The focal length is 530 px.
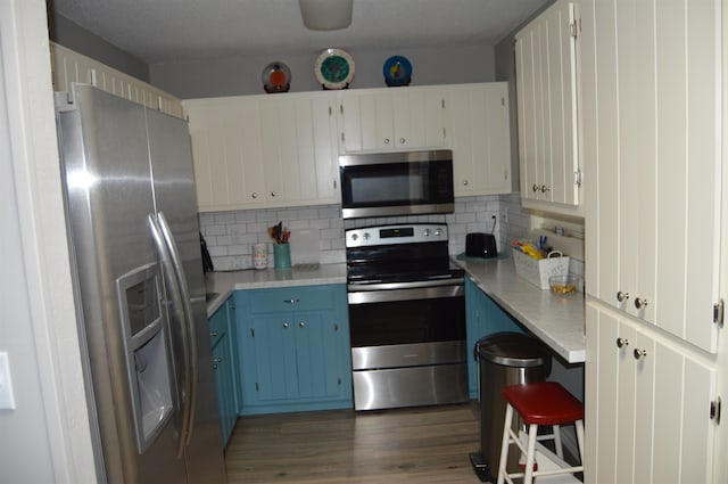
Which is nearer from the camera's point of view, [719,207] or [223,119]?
[719,207]

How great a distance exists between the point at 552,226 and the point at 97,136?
2561mm

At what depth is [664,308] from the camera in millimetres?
1241

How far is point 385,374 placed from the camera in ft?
11.5

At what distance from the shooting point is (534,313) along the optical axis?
226 cm

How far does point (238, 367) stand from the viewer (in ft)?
11.4

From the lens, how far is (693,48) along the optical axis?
108 cm

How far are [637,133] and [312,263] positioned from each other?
2.94 meters

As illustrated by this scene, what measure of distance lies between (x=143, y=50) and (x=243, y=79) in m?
0.69

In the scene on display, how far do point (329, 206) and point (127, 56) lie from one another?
5.56 feet

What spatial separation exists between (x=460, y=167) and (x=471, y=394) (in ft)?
5.13

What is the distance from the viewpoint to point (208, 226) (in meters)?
4.01

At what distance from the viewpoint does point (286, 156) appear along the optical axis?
3643 millimetres

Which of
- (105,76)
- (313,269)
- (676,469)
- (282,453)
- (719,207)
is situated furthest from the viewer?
(313,269)

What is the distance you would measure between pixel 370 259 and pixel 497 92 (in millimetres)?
1491

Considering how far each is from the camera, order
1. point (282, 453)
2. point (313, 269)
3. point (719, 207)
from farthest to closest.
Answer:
point (313, 269) > point (282, 453) > point (719, 207)

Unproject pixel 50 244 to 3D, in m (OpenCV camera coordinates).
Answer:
(-0.72, 0.01, 1.20)

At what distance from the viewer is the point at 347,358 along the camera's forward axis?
3518mm

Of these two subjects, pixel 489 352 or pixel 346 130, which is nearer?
pixel 489 352

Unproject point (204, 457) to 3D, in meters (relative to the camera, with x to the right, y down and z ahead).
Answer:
(-0.63, 0.84, 2.06)

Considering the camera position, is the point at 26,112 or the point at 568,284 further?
the point at 568,284

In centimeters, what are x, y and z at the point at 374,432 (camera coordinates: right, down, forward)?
(7, 118, 327)

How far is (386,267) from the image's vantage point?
379cm
